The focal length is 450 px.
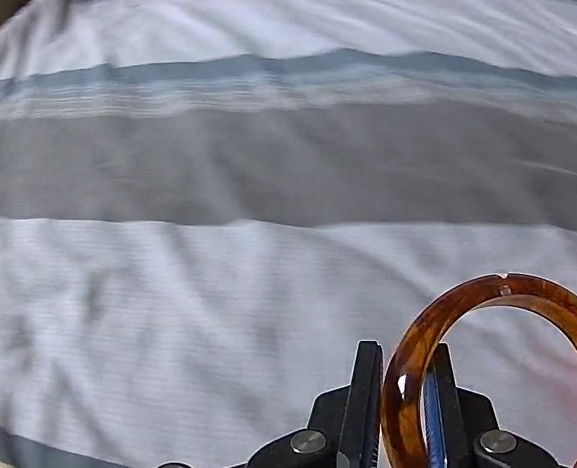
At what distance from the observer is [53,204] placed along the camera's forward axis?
14.33 inches

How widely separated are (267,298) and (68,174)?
248mm

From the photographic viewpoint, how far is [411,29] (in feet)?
1.70

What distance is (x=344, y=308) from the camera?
0.878 ft

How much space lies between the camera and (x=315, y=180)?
345 millimetres

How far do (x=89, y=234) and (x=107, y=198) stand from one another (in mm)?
39

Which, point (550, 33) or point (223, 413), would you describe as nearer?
point (223, 413)

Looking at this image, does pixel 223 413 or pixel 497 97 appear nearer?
pixel 223 413

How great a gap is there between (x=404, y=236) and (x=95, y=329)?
8.81 inches

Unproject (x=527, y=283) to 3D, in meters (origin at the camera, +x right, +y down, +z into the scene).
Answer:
(0.067, 0.014, 0.113)

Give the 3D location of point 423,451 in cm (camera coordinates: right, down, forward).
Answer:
(3.0, 5.3, 9.5)

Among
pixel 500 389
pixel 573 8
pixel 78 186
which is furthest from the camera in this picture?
pixel 573 8

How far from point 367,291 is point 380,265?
0.02m

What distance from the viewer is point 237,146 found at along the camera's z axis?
0.39 metres

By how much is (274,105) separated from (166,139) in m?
0.11

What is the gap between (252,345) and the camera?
26.0 cm

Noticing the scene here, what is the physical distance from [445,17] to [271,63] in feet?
0.88

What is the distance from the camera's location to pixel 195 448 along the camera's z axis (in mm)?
224

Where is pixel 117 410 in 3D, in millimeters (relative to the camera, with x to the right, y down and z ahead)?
(-110, 103, 243)

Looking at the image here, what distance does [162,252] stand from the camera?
0.32 metres

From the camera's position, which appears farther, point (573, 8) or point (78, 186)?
point (573, 8)

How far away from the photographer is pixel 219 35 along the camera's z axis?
54.7 centimetres

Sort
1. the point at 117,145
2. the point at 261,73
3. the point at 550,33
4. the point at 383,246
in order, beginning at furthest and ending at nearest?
the point at 550,33 → the point at 261,73 → the point at 117,145 → the point at 383,246
